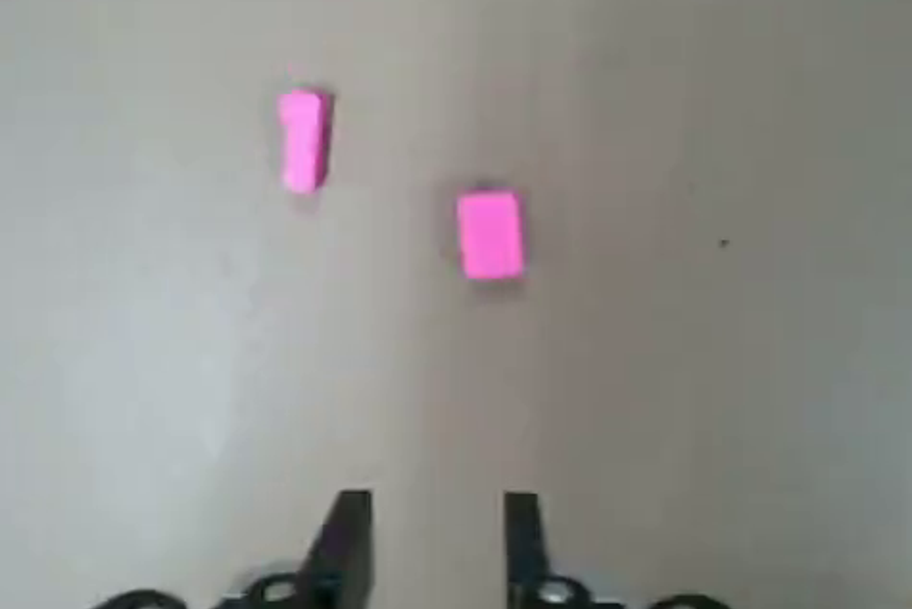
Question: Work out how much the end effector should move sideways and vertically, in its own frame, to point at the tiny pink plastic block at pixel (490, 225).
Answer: Go 1.0cm to the right and 5.8cm up.

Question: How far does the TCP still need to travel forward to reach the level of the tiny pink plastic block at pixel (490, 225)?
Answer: The tiny pink plastic block at pixel (490, 225): 14.2cm.

